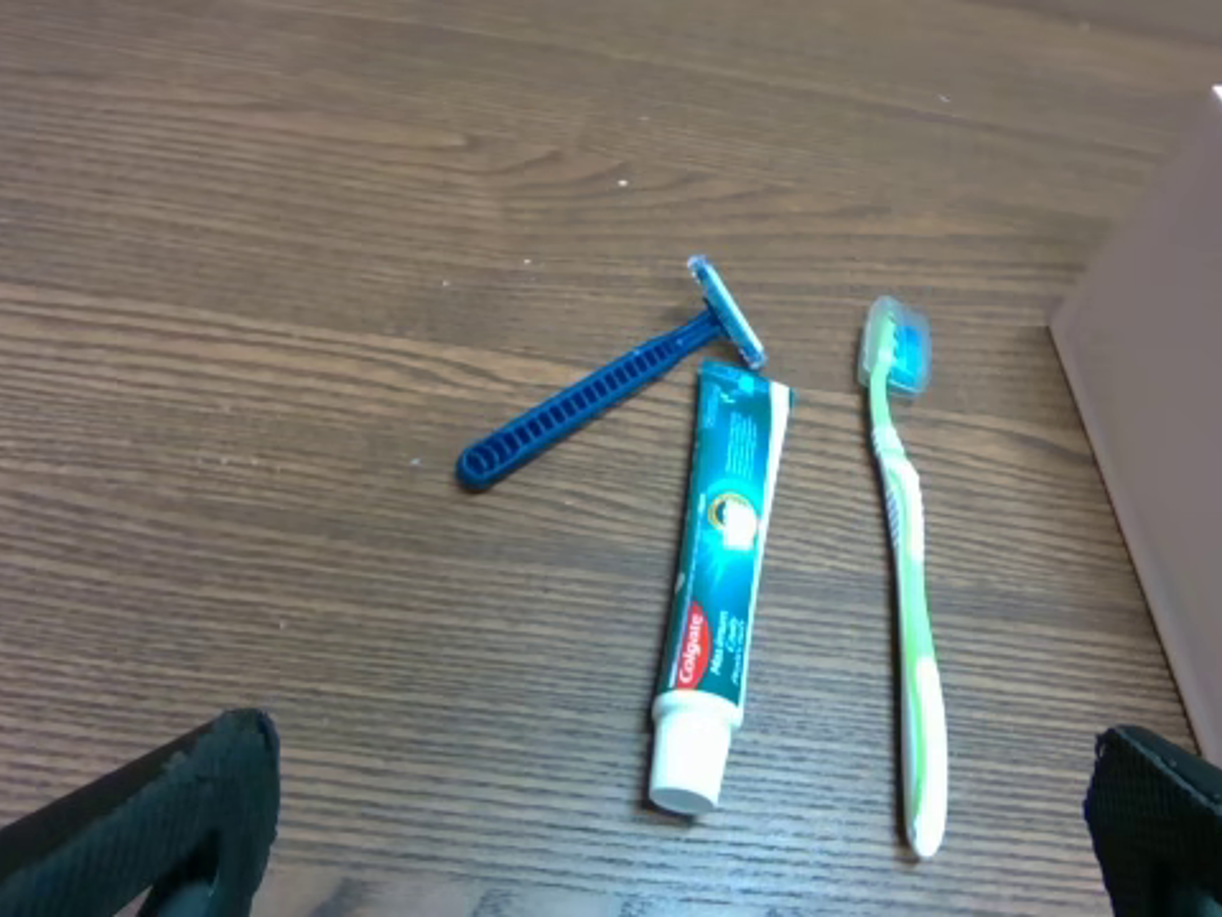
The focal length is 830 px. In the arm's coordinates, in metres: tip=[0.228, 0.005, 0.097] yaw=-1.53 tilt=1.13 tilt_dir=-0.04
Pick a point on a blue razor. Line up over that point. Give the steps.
Blue razor: at (548, 421)
Where the gripper would land: below the picture
Offset right in the picture ~ -0.027 m
Offset up in the picture ~ 0.135 m
Picture right, in the arm's axes = (cos(yaw), sin(yaw)) = (cos(-1.53), sin(-1.53)) = (0.041, -0.999)
Picture up, in the arm's axes = (-sin(yaw), cos(yaw)) = (0.999, 0.041)
Move = offset right * picture right + offset up * picture up = -0.027 * (0.041, -0.999) + 0.135 * (0.999, 0.041) = (0.134, 0.033) m
New position = tip + move = (0.228, 0.005) + (0.134, 0.033) = (0.362, 0.038) m
Length of the move = sqrt(0.134**2 + 0.033**2) = 0.138 m
Lined up before moving (within 0.02 m)? 0.138 >= 0.02, so no
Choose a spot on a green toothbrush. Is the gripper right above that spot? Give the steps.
Green toothbrush: at (894, 368)
Where the gripper would land: below the picture
Offset right in the picture ~ 0.092 m
Offset up in the picture ~ 0.179 m
Picture right, in the arm's axes = (cos(yaw), sin(yaw)) = (cos(-1.53), sin(-1.53)) = (0.041, -0.999)
Picture up, in the arm's axes = (-sin(yaw), cos(yaw)) = (0.999, 0.041)
Move = offset right * picture right + offset up * picture up = 0.092 * (0.041, -0.999) + 0.179 * (0.999, 0.041) = (0.183, -0.085) m
New position = tip + move = (0.228, 0.005) + (0.183, -0.085) = (0.411, -0.080) m
Length of the move = sqrt(0.183**2 + (-0.085)**2) = 0.202 m
Lined up (within 0.02 m)? 0.202 >= 0.02, so no
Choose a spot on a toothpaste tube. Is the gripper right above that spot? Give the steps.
Toothpaste tube: at (742, 398)
Where the gripper would land: below the picture
Offset right in the picture ~ 0.034 m
Offset up in the picture ~ 0.149 m
Picture right, in the arm's axes = (cos(yaw), sin(yaw)) = (cos(-1.53), sin(-1.53)) = (0.041, -0.999)
Picture up, in the arm's axes = (-sin(yaw), cos(yaw)) = (0.999, 0.041)
Move = offset right * picture right + offset up * picture up = 0.034 * (0.041, -0.999) + 0.149 * (0.999, 0.041) = (0.150, -0.028) m
New position = tip + move = (0.228, 0.005) + (0.150, -0.028) = (0.378, -0.023) m
Length of the move = sqrt(0.150**2 + (-0.028)**2) = 0.153 m
Lined up (within 0.02 m)? 0.153 >= 0.02, so no
